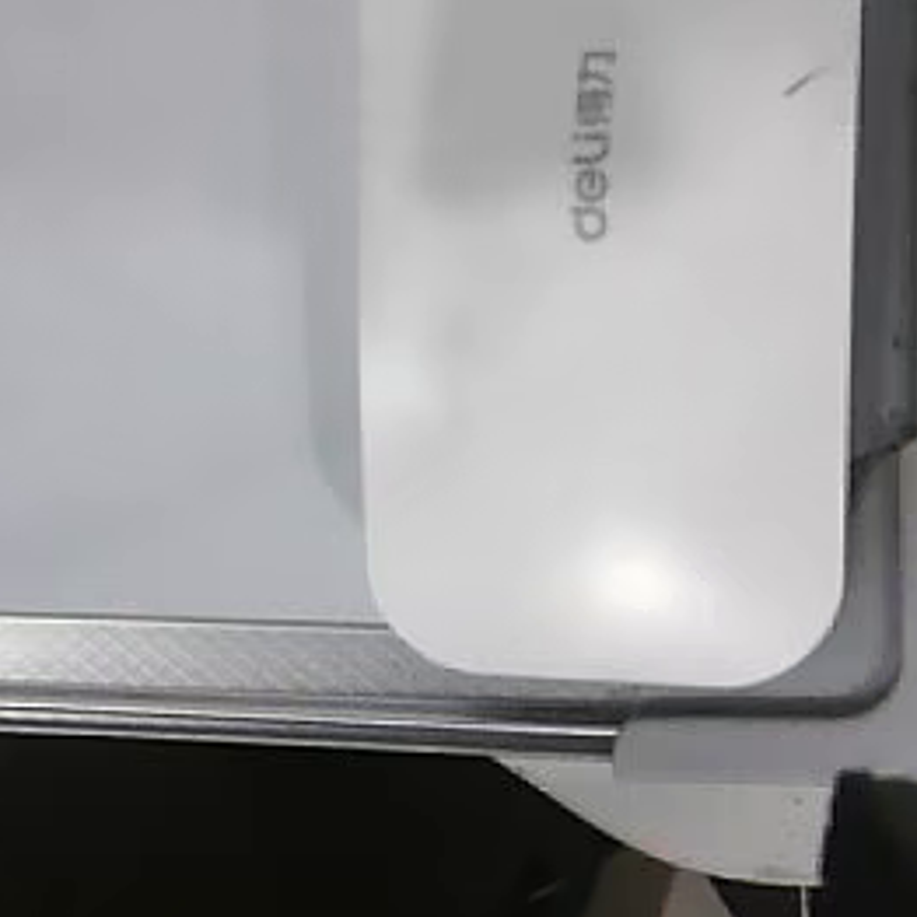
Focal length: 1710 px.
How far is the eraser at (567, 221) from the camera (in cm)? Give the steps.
Actual size: about 6.2 cm
Edge pixels: (363, 220), (853, 224)
Size in the image = sqrt((853 - 363)^2 + (224 - 220)^2) = 490 px
Depth = focal length * actual size / size in the image = 1710 * 6.2 / 490 = 21.6 cm
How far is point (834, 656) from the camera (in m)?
0.24
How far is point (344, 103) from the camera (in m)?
0.26
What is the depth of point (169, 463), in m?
0.27
